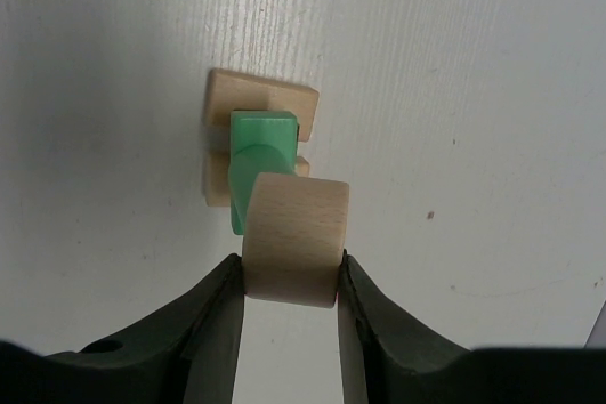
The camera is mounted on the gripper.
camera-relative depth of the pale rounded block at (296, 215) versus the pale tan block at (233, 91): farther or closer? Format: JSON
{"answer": "closer"}
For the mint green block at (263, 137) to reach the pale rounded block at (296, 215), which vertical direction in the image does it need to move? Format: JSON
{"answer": "down"}
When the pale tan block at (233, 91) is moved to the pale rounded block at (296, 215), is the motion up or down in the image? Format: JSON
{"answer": "down"}
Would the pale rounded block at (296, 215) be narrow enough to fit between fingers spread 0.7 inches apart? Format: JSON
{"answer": false}
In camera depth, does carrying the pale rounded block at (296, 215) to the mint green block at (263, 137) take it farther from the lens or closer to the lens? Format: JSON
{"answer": "farther"}
